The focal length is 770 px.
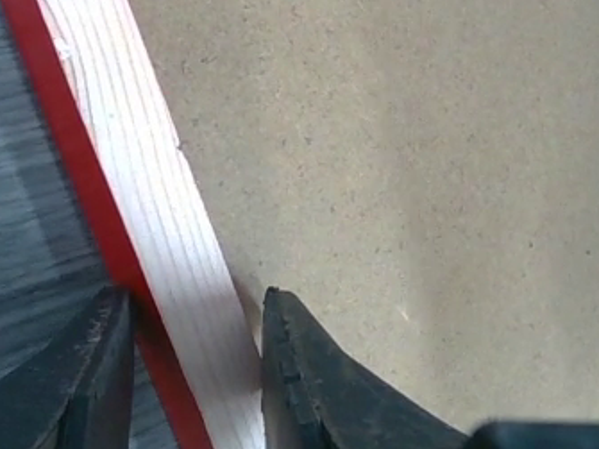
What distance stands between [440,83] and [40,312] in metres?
0.101

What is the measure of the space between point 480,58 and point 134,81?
3.41 inches

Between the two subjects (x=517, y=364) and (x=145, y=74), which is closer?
(x=145, y=74)

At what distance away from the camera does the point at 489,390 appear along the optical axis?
0.192 metres

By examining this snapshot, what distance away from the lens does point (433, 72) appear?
0.582 feet

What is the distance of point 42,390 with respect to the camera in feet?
0.296

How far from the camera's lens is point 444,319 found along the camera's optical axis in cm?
18.2

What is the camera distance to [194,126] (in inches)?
5.78

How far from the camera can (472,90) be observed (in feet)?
0.604

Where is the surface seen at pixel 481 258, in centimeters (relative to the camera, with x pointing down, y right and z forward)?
(0.8, 4.2, 18.8)

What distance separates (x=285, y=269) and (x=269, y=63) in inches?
1.64

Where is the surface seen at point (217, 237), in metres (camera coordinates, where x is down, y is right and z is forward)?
(0.002, -0.016, 0.150)

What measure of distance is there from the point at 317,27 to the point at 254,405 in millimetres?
78

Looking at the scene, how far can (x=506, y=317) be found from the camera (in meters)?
0.193

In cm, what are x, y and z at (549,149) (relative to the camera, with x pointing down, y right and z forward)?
(-1.9, 6.1, 19.9)

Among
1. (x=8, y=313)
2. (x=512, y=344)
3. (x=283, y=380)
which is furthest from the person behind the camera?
(x=512, y=344)

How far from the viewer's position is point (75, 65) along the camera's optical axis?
0.431ft

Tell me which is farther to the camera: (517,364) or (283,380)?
(517,364)

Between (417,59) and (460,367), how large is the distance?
7.1 centimetres

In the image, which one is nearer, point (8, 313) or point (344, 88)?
point (8, 313)

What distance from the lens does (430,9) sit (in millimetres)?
177

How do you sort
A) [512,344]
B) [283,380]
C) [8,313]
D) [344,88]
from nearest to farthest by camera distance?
[283,380], [8,313], [344,88], [512,344]

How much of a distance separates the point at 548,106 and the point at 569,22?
23 mm
